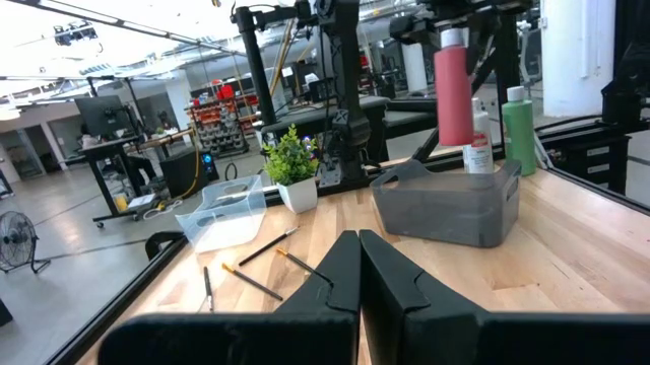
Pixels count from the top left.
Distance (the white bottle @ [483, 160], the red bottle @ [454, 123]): 157 mm
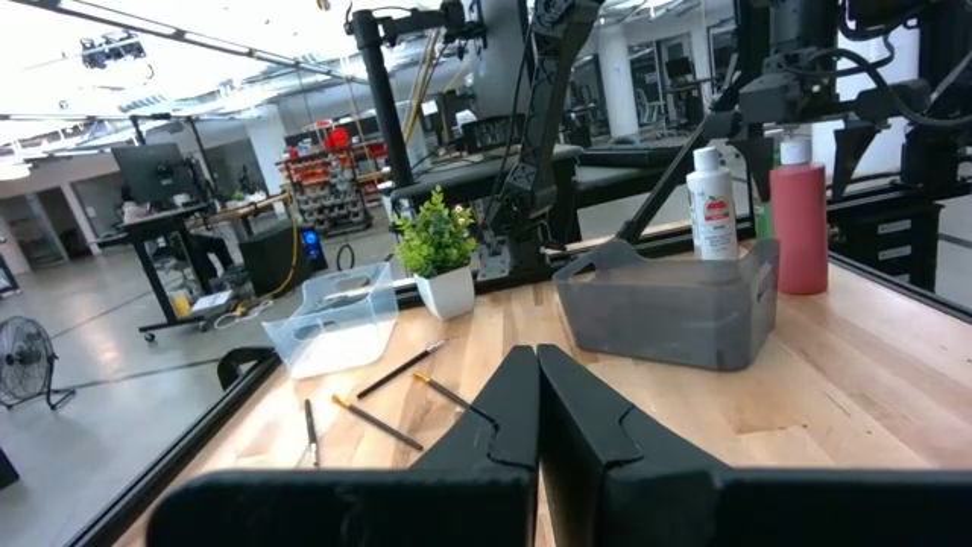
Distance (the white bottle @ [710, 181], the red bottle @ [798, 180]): 94 mm
